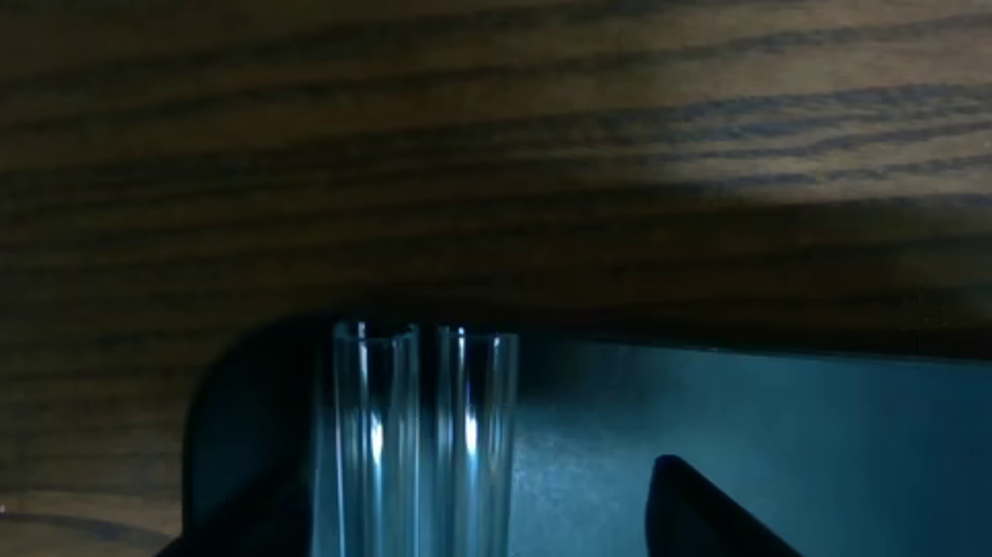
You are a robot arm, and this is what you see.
right of the claw: the tray seen at <857, 474>? Write 1 for yes and 0 for no.
Answer:
1
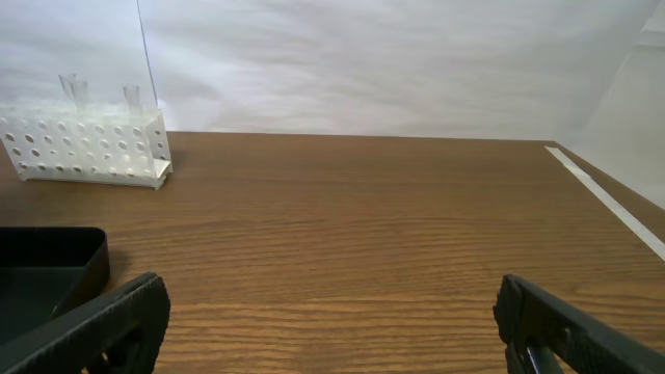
right of the claw: the tray seen at <51, 259>? Write 1 for yes and 0 for no.
Answer:
0
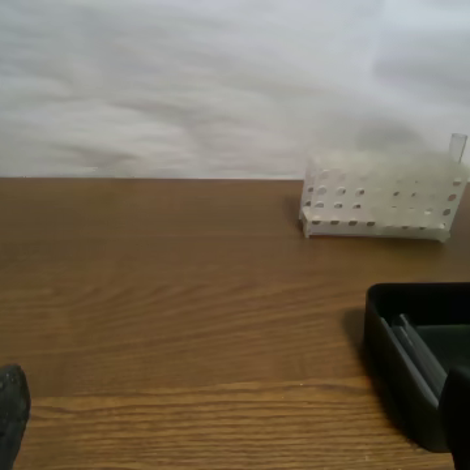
right of the claw: the rack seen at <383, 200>? Write 1 for yes and 0 for no.
Answer:
1
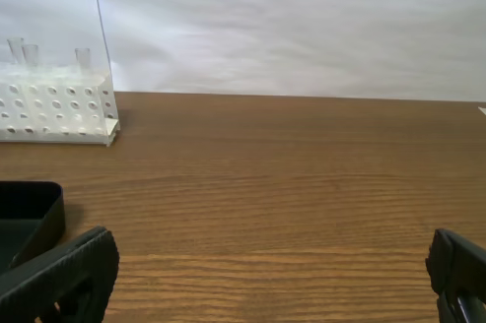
right of the claw: the rack seen at <39, 104>? Write 1 for yes and 0 for no.
Answer:
0
